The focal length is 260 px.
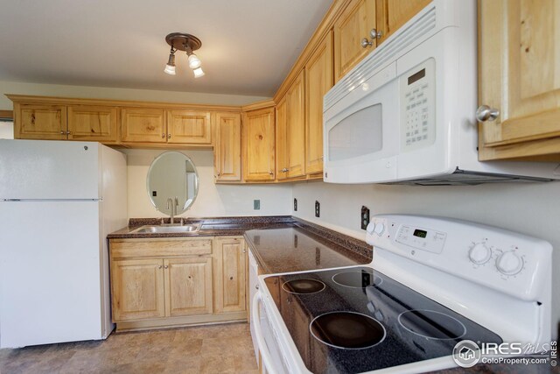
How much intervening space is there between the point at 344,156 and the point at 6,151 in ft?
8.42

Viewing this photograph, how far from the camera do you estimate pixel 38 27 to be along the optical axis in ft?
5.58

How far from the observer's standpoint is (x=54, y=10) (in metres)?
1.54

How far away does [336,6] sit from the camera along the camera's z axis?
1.24 meters

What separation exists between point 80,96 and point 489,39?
3.28m

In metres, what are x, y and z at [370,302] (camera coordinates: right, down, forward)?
(0.31, 0.40, 0.90)

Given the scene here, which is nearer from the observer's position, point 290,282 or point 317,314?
point 317,314

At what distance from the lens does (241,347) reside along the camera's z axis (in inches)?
83.9

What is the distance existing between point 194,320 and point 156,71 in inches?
90.4

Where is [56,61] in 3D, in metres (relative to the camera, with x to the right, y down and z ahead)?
(-1.83, -1.02, 2.15)

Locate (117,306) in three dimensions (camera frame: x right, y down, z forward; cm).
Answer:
(-142, 105, 230)

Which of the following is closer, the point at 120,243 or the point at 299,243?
the point at 299,243

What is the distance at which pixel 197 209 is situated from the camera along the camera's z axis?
2.92m

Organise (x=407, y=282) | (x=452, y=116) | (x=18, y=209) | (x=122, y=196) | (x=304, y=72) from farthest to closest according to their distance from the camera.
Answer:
(x=122, y=196) → (x=18, y=209) → (x=304, y=72) → (x=407, y=282) → (x=452, y=116)

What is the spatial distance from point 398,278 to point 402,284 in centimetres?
3

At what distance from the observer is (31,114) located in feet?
7.82

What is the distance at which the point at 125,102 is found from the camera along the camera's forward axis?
2.49 metres

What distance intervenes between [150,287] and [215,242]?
681 millimetres

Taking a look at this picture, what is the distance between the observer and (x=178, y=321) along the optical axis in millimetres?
2434

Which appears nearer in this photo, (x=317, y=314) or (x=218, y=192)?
(x=317, y=314)

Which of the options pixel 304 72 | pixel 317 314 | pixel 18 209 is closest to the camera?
pixel 317 314

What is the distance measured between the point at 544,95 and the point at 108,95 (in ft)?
10.7

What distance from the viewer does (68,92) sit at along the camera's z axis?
2.65 m
